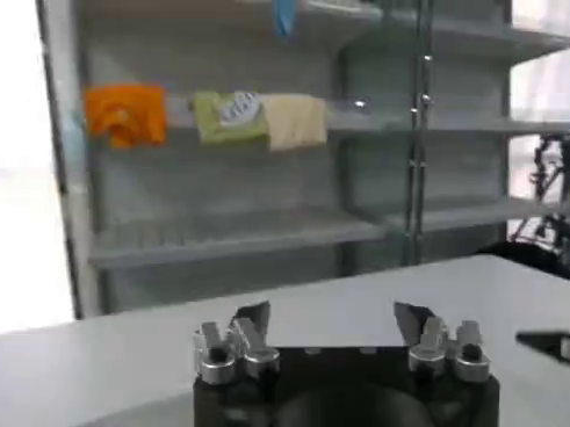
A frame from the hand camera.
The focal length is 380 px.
What is the distance between the camera and the spot at pixel (31, 368)? Measure in millimeters. Number only.

416

Taking 860 millimeters as the threshold, is the spot at pixel (149, 348) beyond it from the camera? (Y/N)

N

camera distance: the spot at pixel (6, 283) less than the spot at pixel (77, 116)? (Y/N)

N

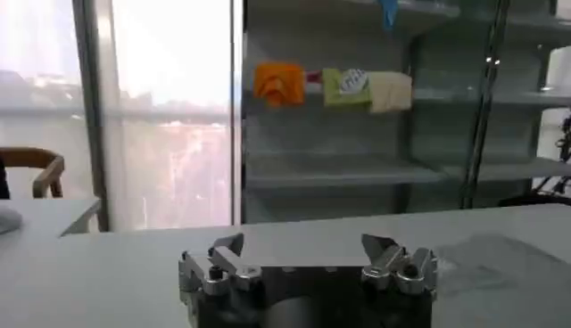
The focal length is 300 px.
What is the distance between the camera and the spot at pixel (408, 97)? Measure in millimeters. Number only.

1199

Taking 600 millimeters as the threshold, is the spot at pixel (277, 108) beyond it from the camera? (Y/N)

Y

camera distance: the spot at pixel (443, 310) less than the spot at pixel (228, 129)? (Y/N)

Y

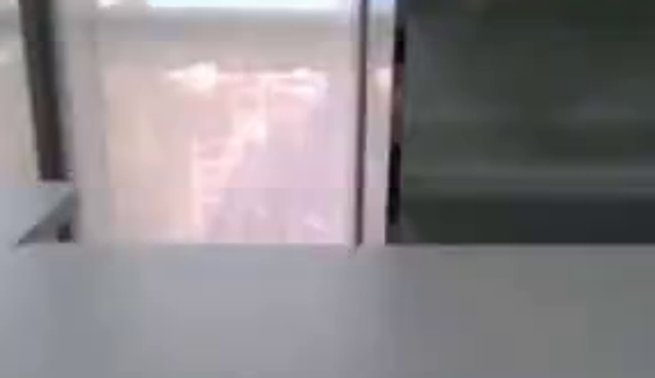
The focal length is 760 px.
What is the distance between the camera and the spot at pixel (550, 67)? Measure in millimeters. Number only.

1505

Taking 200 millimeters as the threshold, is the spot at pixel (202, 363) beyond it from the camera? (Y/N)

Y

camera distance: the spot at pixel (360, 49) less than the spot at pixel (395, 76)? (Y/N)

N

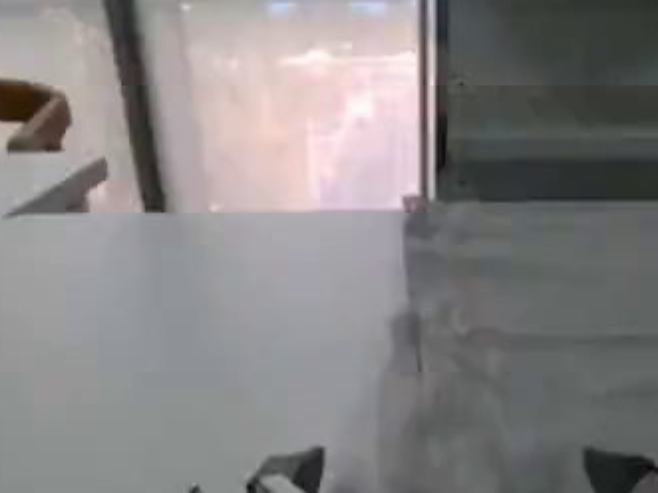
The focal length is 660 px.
What is the distance between the camera and the spot at pixel (651, 311)? Measure in millimeters. Number only.

328

Taking 320 millimeters as the threshold, is the spot at pixel (36, 277) beyond it from the camera? (Y/N)

Y

camera distance: the spot at pixel (603, 58) less than the spot at pixel (605, 414)? (Y/N)

N

